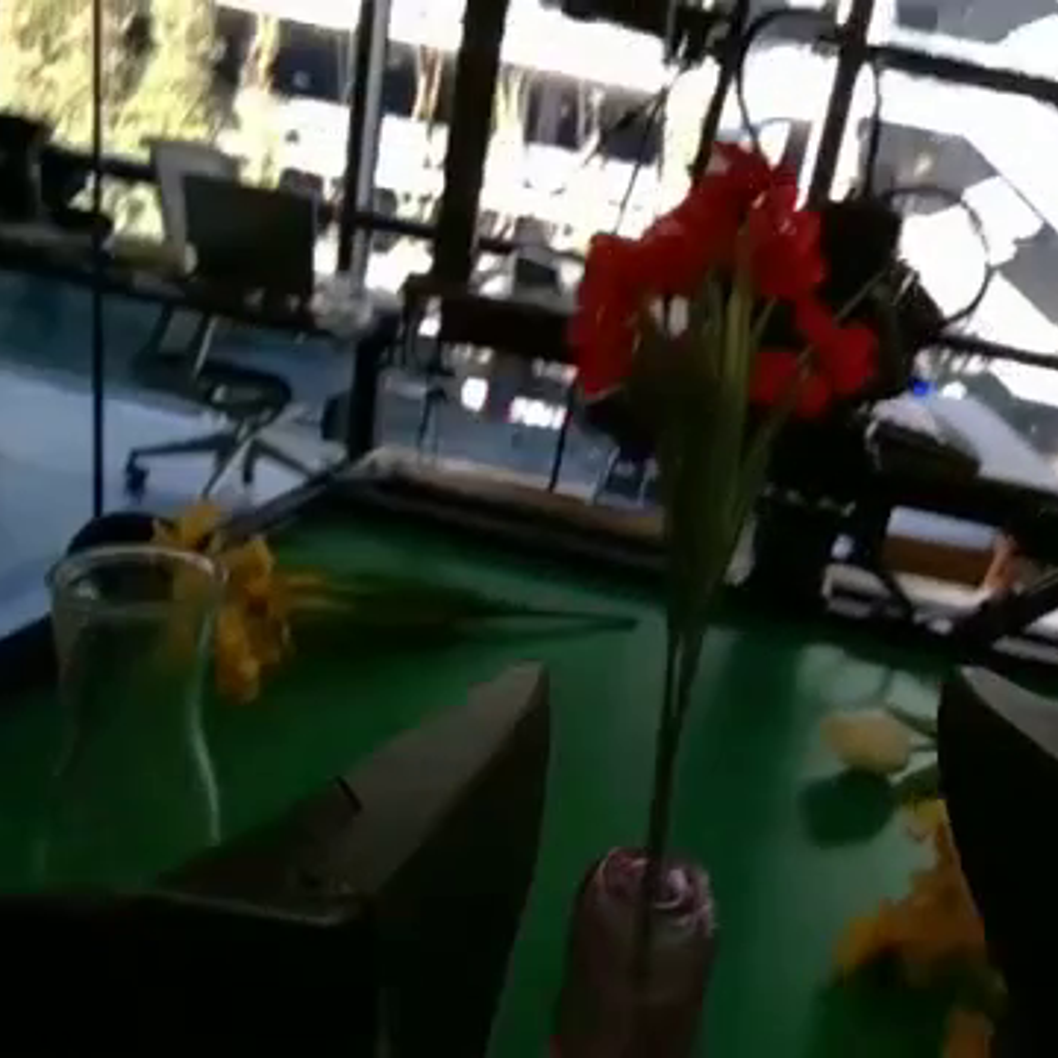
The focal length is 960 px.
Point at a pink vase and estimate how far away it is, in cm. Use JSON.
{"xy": [621, 938], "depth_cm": 26.4}
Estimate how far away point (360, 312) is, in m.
2.12
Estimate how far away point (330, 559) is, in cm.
64.7
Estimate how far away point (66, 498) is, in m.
2.68
